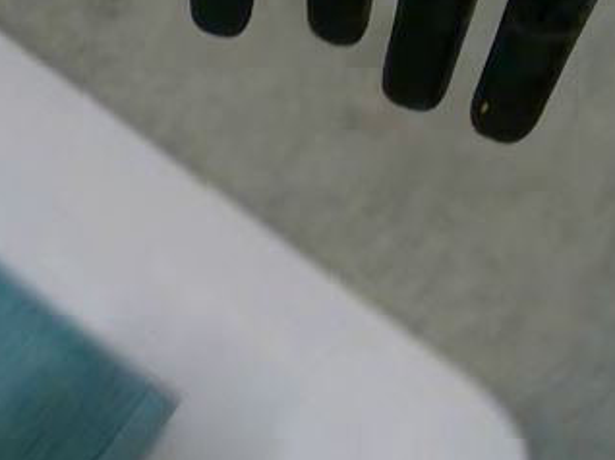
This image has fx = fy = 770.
Could you figure out which of the spot at pixel (x=302, y=163) and the spot at pixel (x=341, y=420) is farther away? the spot at pixel (x=302, y=163)
Where along the depth axis is the spot at pixel (x=343, y=447), counting from the camera? Report lengths in centimetres. 40.3 cm
Tell me: the spot at pixel (x=304, y=343) or the spot at pixel (x=438, y=221), which is nearer the camera? the spot at pixel (x=304, y=343)
